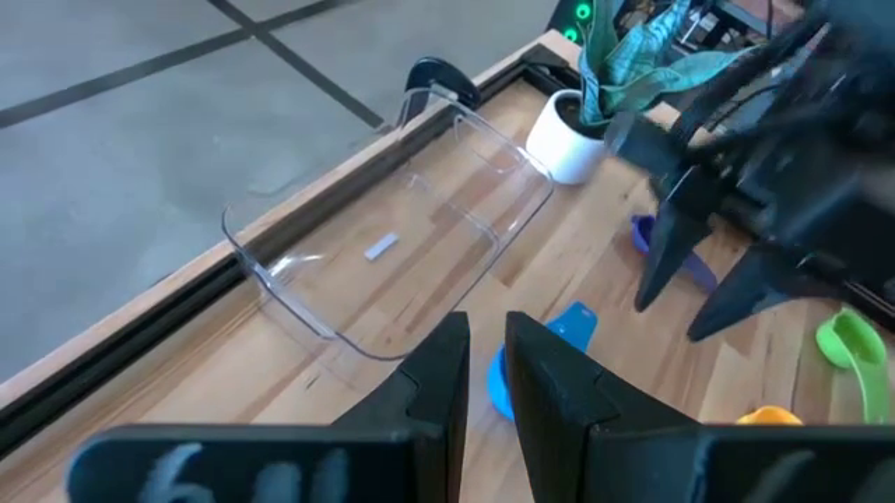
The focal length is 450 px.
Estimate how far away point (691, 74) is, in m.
0.46
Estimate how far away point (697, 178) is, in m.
0.23
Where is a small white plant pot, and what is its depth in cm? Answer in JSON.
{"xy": [569, 154], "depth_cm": 55.3}
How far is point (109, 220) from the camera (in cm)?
133.1
